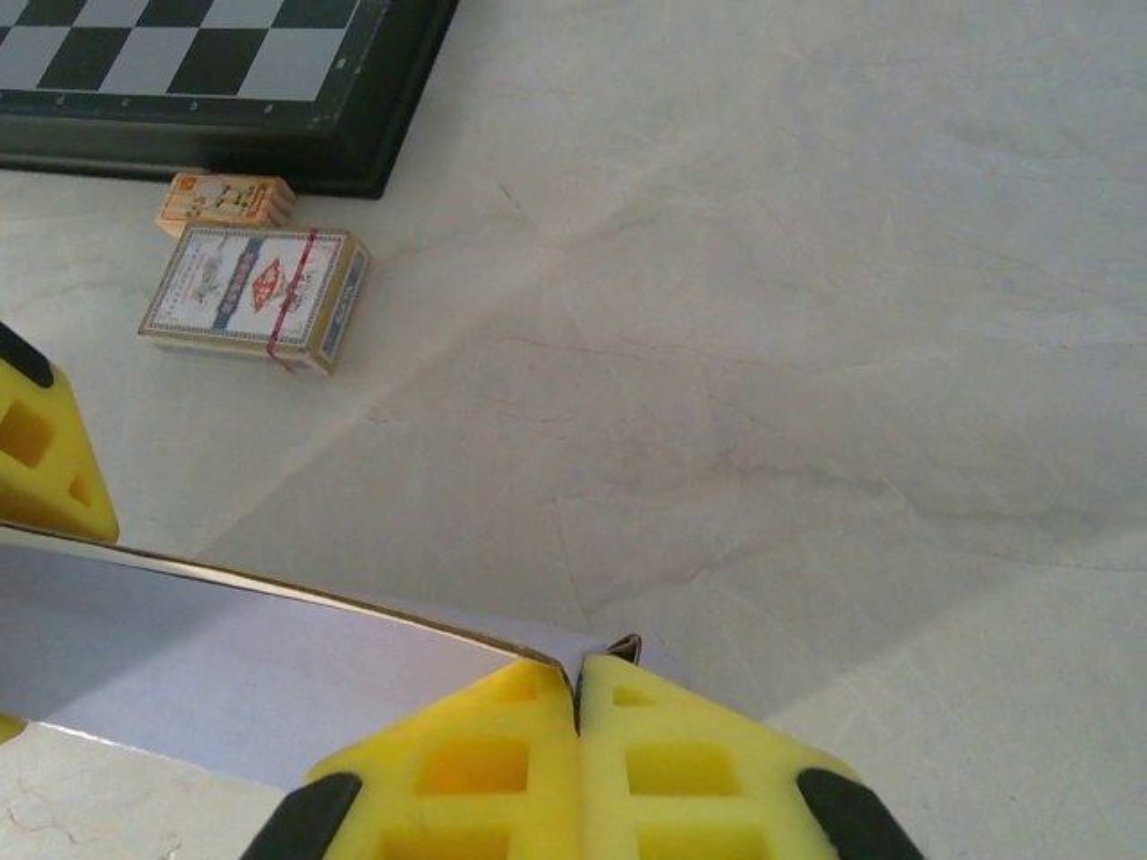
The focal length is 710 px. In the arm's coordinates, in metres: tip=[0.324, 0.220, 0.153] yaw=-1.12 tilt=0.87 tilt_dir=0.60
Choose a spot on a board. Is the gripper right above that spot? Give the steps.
Board: at (300, 90)
Going straight down, the gripper lands at: (656, 716)
Gap right in the picture: about -0.133 m
Gap up in the picture: about 0.248 m
Picture right, in the arm's axes = (cos(yaw), sin(yaw)) = (cos(-1.12), sin(-1.12)) = (0.436, -0.900)
Picture up, in the arm's axes = (-sin(yaw), cos(yaw)) = (0.900, 0.436)
Move = gap right * picture right + gap up * picture up = -0.133 * (0.436, -0.900) + 0.248 * (0.900, 0.436) = (0.165, 0.228) m
Goal = tip + move = (0.324, 0.220) + (0.165, 0.228) = (0.489, 0.448) m
Distance to move = sqrt(0.165^2 + 0.228^2) = 0.281 m
Lined up (within 0.02 m)? 0.281 >= 0.02, so no
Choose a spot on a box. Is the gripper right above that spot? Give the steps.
Box: at (248, 294)
Going straight down, the gripper lands at: (656, 716)
Gap right in the picture: about -0.158 m
Gap up in the picture: about 0.164 m
Picture right, in the arm's axes = (cos(yaw), sin(yaw)) = (cos(-1.12), sin(-1.12)) = (0.436, -0.900)
Picture up, in the arm's axes = (-sin(yaw), cos(yaw)) = (0.900, 0.436)
Move = gap right * picture right + gap up * picture up = -0.158 * (0.436, -0.900) + 0.164 * (0.900, 0.436) = (0.079, 0.214) m
Goal = tip + move = (0.324, 0.220) + (0.079, 0.214) = (0.403, 0.434) m
Distance to move = sqrt(0.079^2 + 0.214^2) = 0.228 m
Lined up (within 0.02 m)? 0.228 >= 0.02, so no
